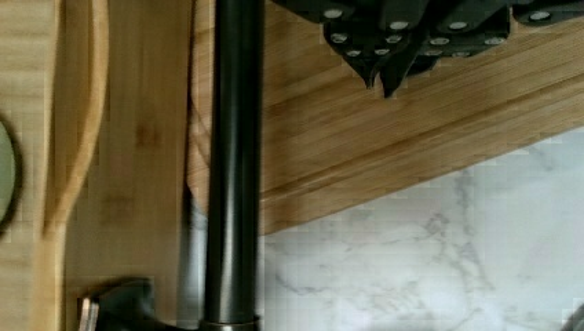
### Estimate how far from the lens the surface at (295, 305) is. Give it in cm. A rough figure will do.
25 centimeters

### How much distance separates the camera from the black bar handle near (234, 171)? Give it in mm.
173 millimeters

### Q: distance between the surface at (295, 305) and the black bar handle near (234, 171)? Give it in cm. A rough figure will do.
11 centimeters

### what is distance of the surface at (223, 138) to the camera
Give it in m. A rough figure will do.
0.18 meters

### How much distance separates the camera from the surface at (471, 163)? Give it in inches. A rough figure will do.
9 inches

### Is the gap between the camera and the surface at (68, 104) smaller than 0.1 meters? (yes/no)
no

